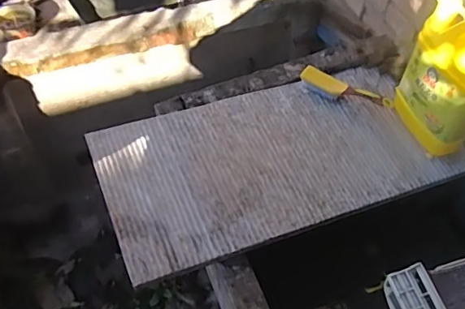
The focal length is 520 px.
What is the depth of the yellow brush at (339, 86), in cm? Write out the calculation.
Opposite edges: (302, 69), (392, 107)
Real size across the view: about 17.2 cm
Apparent size = sqrt((392 - 302)^2 + (107 - 69)^2) = 98 px
Distance from the camera = focal length * real size / apparent size = 520 * 17.2 / 98 = 91.3 cm
